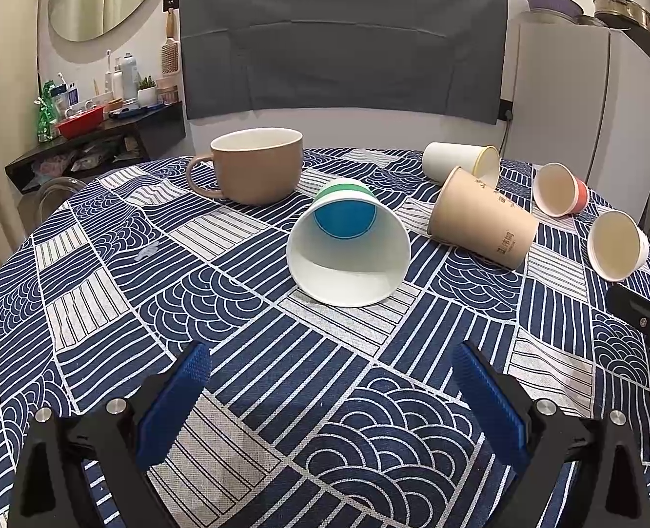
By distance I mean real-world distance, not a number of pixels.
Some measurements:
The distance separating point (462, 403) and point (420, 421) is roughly 2.7 cm.
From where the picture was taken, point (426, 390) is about 14.5 cm away.
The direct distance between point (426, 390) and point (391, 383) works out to 2.0 cm.
